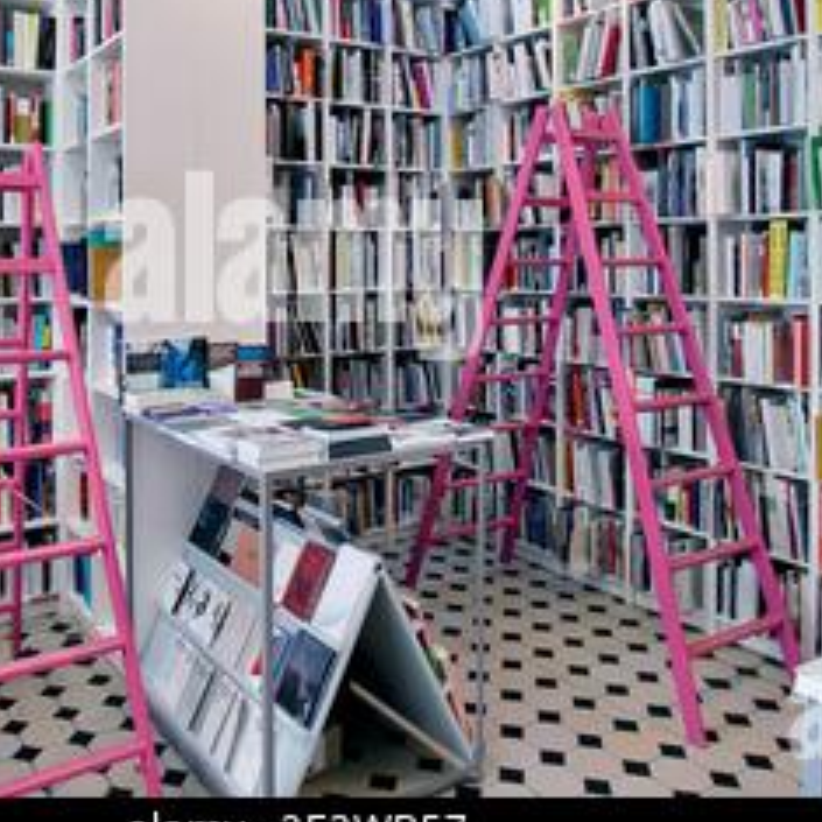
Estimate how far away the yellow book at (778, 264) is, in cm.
304.9
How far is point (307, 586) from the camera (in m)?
2.27
